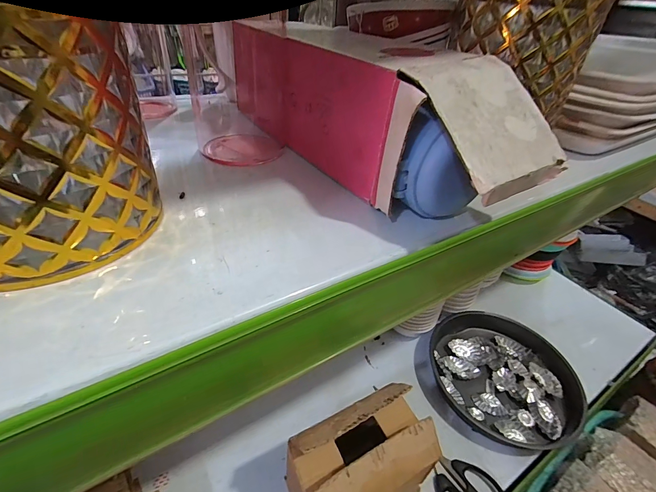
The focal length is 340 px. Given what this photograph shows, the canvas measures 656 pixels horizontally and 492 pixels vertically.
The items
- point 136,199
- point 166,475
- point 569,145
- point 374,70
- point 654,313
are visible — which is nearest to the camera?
point 136,199

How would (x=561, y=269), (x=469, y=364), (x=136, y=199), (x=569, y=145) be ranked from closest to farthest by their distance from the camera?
(x=136, y=199)
(x=569, y=145)
(x=469, y=364)
(x=561, y=269)

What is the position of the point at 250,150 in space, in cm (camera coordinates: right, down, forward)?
(-6.0, -7.4, 26.4)

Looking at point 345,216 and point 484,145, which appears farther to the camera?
point 345,216

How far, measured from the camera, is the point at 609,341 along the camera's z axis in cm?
59.9

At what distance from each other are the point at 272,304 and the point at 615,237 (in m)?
2.25

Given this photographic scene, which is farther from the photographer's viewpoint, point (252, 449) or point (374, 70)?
point (252, 449)

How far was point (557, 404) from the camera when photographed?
1.616ft

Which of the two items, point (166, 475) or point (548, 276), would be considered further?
point (548, 276)

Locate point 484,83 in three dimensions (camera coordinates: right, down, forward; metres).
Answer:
(0.080, -0.084, 0.175)

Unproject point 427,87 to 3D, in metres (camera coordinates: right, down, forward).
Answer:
(0.045, -0.072, 0.154)

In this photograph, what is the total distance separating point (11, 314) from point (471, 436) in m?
0.52

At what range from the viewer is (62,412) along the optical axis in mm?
97

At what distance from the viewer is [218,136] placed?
0.917ft

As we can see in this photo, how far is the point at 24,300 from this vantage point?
0.13m

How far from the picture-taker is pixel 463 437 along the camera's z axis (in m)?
0.45

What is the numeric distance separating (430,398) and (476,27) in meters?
0.45

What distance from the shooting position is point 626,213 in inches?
73.20

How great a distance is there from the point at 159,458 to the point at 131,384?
379 mm

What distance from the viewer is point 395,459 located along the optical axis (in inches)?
11.83

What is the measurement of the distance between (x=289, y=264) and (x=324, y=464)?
239 millimetres

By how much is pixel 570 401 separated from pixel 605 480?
94 mm

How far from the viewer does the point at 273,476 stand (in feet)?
1.31
